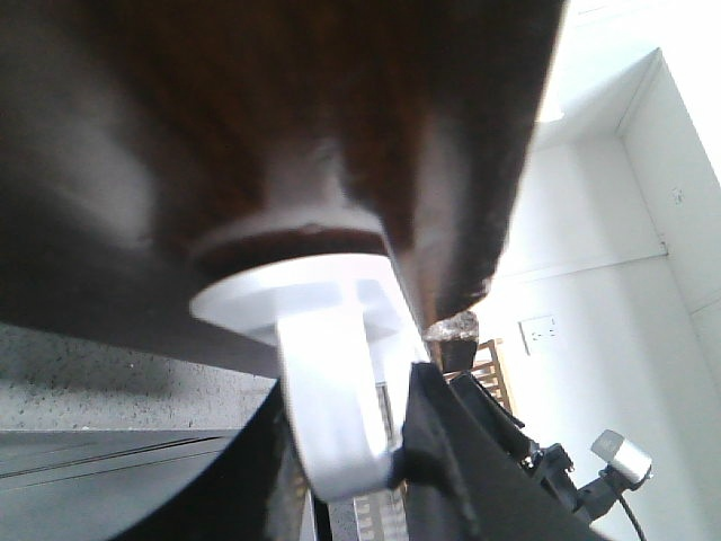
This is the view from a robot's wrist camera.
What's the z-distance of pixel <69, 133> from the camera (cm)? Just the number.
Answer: 5.6
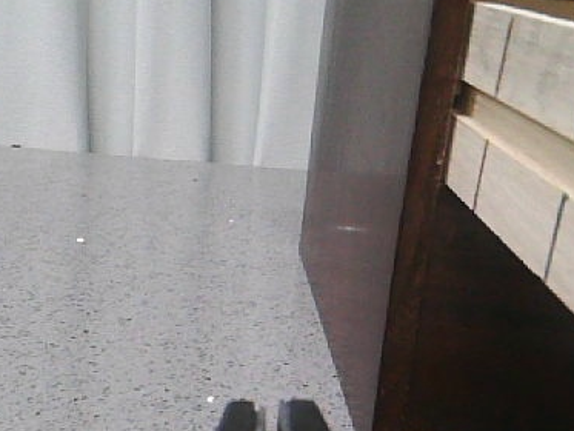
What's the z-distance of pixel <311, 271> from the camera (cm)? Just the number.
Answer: 46.8
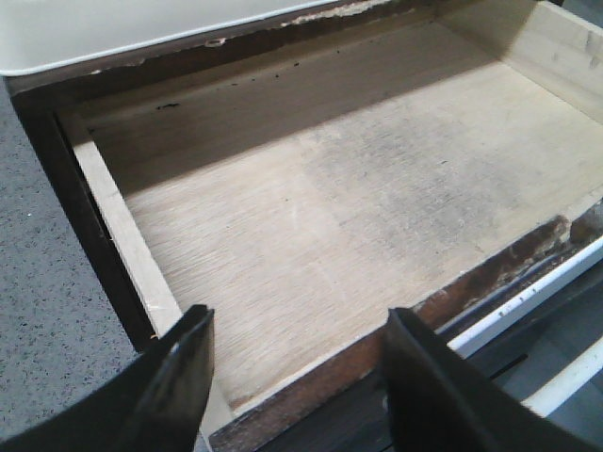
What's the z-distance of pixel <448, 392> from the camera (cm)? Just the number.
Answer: 7.7
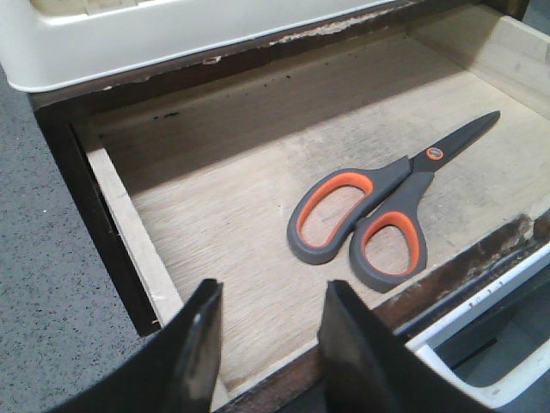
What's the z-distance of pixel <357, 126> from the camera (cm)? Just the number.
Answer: 31.8
